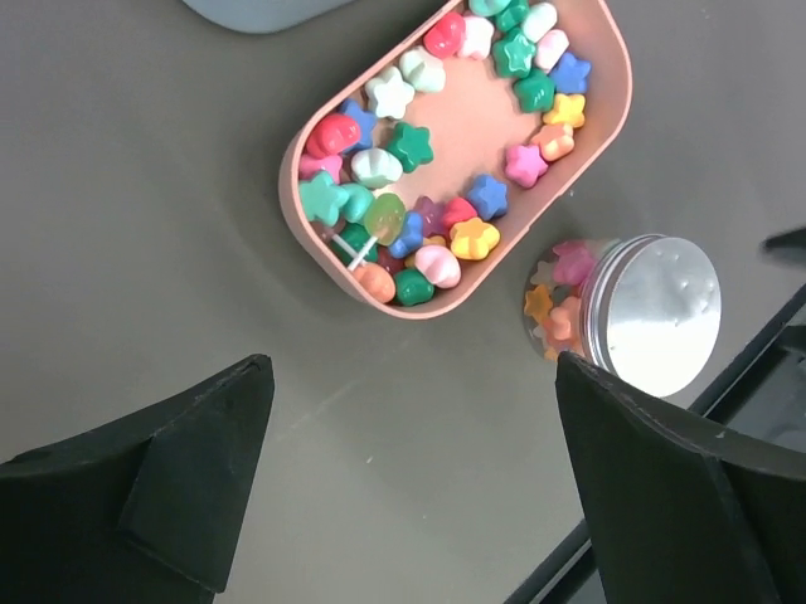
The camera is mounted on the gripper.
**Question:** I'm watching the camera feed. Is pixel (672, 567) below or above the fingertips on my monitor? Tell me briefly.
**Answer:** In the photo, pixel (672, 567) is below the fingertips.

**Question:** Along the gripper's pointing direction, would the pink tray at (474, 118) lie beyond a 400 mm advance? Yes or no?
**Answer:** no

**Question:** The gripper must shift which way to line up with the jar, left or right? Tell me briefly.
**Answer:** Right, judging by the image.

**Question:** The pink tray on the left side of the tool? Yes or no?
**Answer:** no

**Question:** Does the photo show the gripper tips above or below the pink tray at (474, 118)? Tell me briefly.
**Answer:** In the photo, the gripper tips are below the pink tray at (474, 118).

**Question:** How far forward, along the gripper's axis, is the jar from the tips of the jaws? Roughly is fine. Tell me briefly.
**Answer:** 71 mm in the pointing direction.

